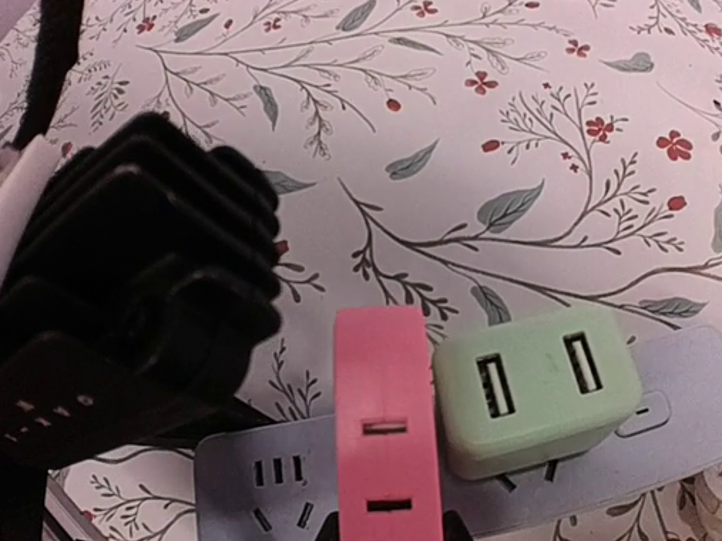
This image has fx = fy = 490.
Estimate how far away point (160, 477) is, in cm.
17.7
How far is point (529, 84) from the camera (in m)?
0.20
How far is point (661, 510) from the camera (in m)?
0.14
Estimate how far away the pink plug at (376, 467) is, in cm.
7.8
